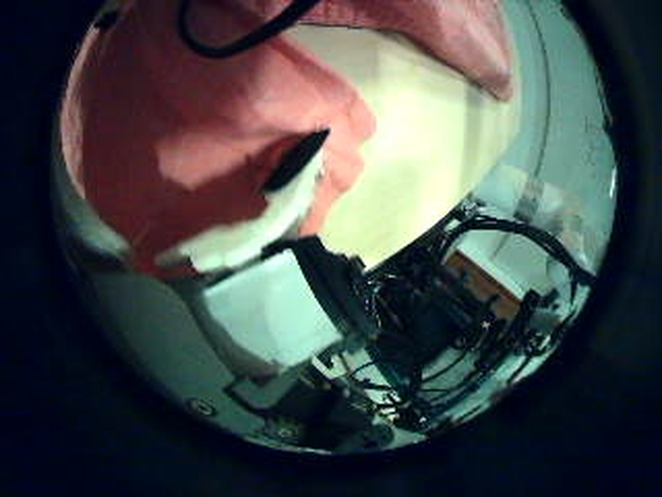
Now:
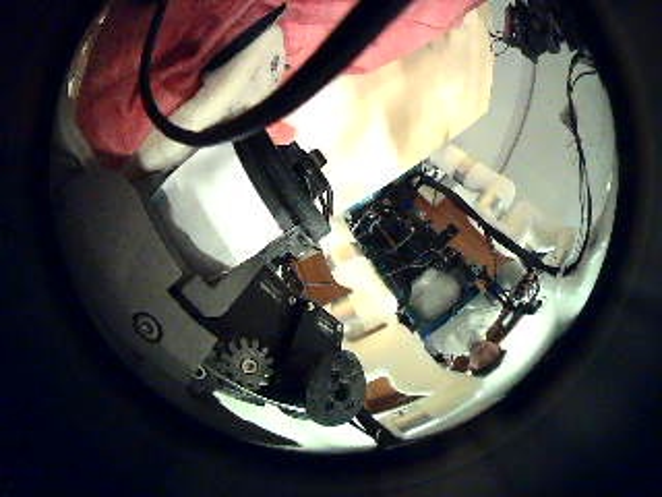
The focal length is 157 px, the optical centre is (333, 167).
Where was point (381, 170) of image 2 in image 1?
[429, 185]
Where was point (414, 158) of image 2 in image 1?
[475, 171]
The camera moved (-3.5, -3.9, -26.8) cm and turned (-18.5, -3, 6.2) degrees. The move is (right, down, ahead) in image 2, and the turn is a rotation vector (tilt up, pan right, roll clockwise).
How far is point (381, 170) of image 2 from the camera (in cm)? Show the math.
In image 1: (429, 185)
Lens distortion: too large to triangulate
Depth ≈ 37.8 cm
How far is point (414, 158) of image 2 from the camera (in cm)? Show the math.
In image 1: (475, 171)
Lens distortion: too large to triangulate
Depth ≈ 41.0 cm
